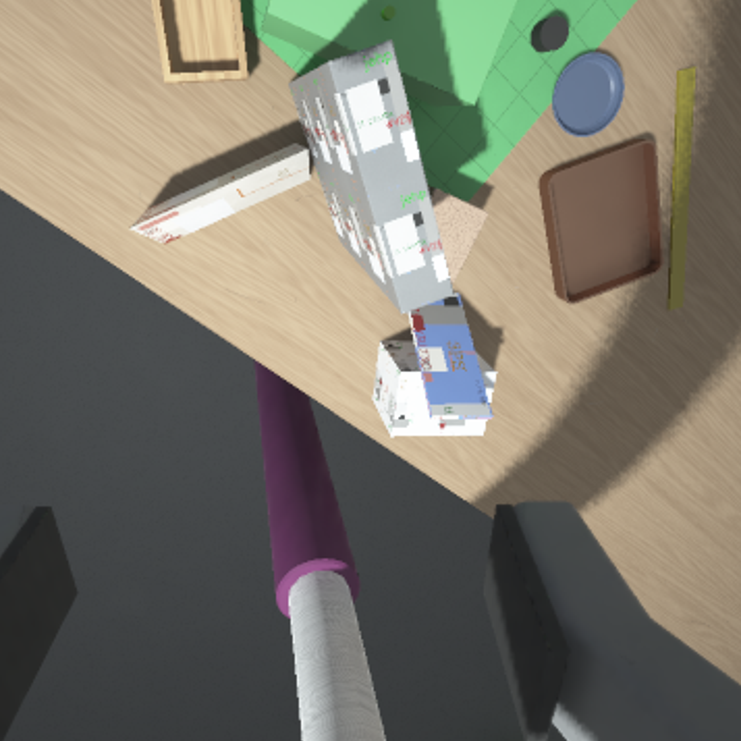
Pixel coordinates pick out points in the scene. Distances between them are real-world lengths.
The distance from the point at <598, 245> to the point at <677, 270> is 9.3 cm.
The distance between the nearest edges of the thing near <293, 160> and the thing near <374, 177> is 0.7 cm.
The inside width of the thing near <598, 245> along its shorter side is 9.4 cm.
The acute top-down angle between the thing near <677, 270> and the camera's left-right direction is 79 degrees.
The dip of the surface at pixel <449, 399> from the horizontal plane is 56 degrees.
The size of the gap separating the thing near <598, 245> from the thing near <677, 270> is 1.8 cm.
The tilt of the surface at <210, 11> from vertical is 90 degrees.
